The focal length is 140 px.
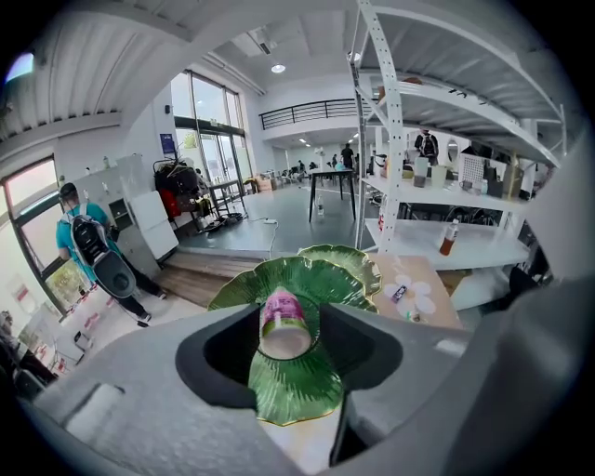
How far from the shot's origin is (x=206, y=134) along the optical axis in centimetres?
332.2

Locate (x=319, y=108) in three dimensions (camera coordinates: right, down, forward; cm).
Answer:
(102.8, -532.2, 465.1)

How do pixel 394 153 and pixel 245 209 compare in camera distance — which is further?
pixel 245 209

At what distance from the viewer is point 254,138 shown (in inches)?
202.29

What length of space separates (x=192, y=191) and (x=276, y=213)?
1.77 m

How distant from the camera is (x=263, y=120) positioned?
532.8cm

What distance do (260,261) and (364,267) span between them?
1.39 m

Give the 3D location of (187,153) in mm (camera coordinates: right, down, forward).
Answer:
(-2752, -2088, 2779)

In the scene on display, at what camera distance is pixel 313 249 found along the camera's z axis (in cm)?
35.4

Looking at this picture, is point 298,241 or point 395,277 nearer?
point 395,277

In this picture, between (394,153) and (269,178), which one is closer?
(394,153)

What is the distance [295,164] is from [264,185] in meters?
1.62

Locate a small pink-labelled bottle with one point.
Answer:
(284, 321)

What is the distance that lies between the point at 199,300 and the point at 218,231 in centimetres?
139.4

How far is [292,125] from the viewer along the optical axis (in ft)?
16.99

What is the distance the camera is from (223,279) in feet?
4.71

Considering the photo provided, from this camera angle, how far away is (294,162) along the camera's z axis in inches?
218.75

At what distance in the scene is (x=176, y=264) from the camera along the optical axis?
169.5cm
